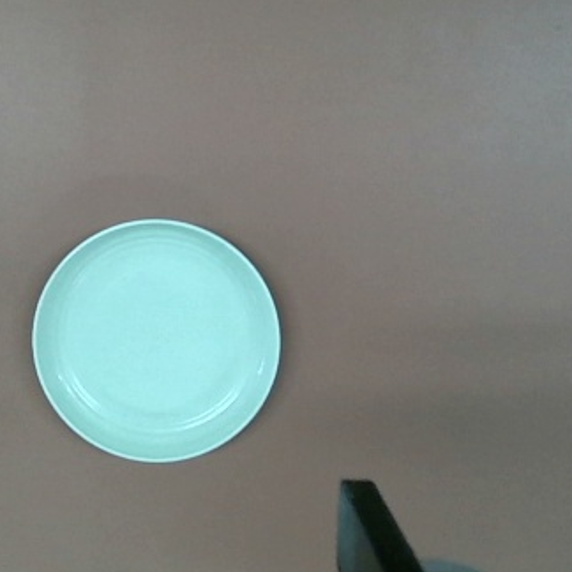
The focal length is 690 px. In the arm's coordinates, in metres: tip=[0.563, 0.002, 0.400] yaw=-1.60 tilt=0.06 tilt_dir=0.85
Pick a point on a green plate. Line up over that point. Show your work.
Green plate: at (156, 331)
Spot straight below the gripper: (194, 282)
Offset right in the image ≈ -0.033 m
Offset up in the image ≈ -0.040 m
Image right, in the arm's axes = (cos(yaw), sin(yaw)) = (cos(-1.60), sin(-1.60)) = (-0.029, -1.000)
Image up, in the arm's axes = (-sin(yaw), cos(yaw)) = (1.000, -0.029)
Move = offset right × image right + offset up × image up = -0.033 × (-0.029, -1.000) + (-0.040) × (1.000, -0.029) = (-0.039, 0.034) m
Goal = tip + move = (0.563, 0.002) + (-0.039, 0.034) = (0.524, 0.036) m
Distance to move = √((-0.039)² + 0.034²) = 0.052 m
Already lined up (within 0.02 m)? 0.052 ≥ 0.02, so no
